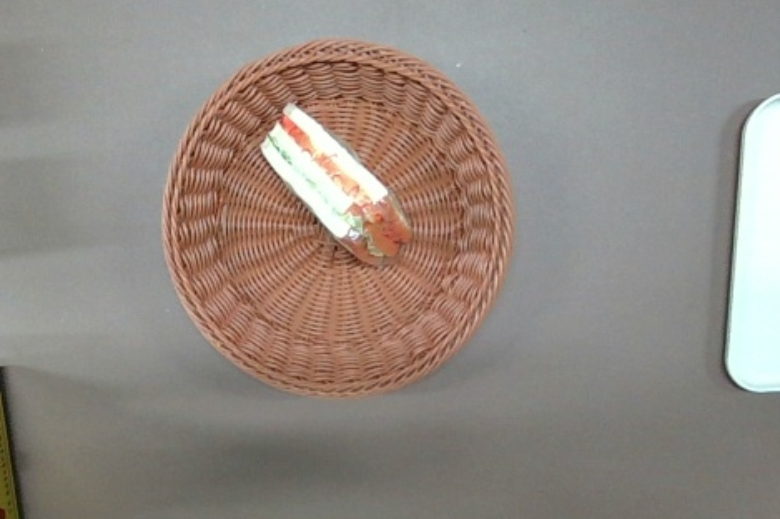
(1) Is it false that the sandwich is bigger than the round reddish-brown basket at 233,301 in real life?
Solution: yes
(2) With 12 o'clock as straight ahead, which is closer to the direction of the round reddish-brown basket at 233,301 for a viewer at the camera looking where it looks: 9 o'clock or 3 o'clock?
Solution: 9 o'clock
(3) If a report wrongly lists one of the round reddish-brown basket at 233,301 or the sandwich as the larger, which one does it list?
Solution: the sandwich
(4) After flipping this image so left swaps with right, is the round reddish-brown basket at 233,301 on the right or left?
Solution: right
